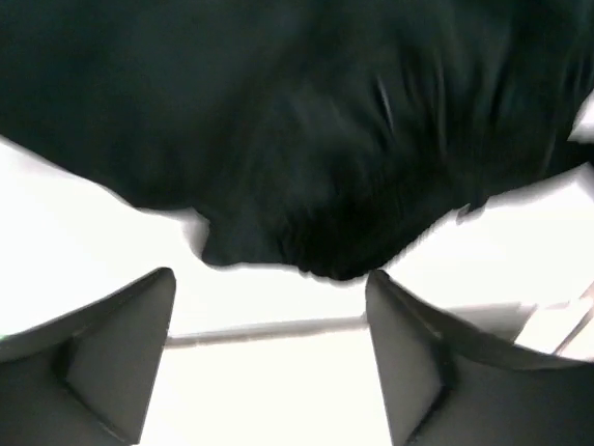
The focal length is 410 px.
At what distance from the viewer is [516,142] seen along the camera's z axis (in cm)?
38.9

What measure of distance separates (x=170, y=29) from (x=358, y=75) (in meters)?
0.124

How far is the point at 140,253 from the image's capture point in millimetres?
281

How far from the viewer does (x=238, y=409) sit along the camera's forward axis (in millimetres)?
435

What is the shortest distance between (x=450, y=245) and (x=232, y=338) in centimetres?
25.2

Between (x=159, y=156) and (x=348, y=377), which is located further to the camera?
(x=348, y=377)

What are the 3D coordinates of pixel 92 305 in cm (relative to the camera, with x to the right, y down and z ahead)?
(-5.3, 2.1, 10.3)

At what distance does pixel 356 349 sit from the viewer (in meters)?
0.476

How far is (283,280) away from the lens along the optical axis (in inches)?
14.25

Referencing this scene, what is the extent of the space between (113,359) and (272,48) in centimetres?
20.1

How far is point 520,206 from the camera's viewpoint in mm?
466

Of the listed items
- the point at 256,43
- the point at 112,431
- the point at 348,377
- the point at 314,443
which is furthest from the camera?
the point at 314,443

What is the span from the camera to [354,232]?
0.326m

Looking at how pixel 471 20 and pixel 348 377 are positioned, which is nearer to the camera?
pixel 471 20

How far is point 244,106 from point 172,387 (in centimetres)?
26.5

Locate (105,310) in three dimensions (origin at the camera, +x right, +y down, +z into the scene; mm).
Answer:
(-48, 22, 98)

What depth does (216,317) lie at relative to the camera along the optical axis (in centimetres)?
35.1

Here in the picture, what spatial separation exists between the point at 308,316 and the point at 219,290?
11.3cm

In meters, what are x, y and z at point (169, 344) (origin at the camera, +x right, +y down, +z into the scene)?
(-0.111, 0.106, 0.346)

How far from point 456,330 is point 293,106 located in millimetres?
208

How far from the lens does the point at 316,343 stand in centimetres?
43.6

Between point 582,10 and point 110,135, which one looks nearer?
point 110,135

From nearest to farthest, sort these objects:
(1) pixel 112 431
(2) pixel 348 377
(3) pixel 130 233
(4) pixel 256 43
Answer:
(1) pixel 112 431 < (4) pixel 256 43 < (3) pixel 130 233 < (2) pixel 348 377
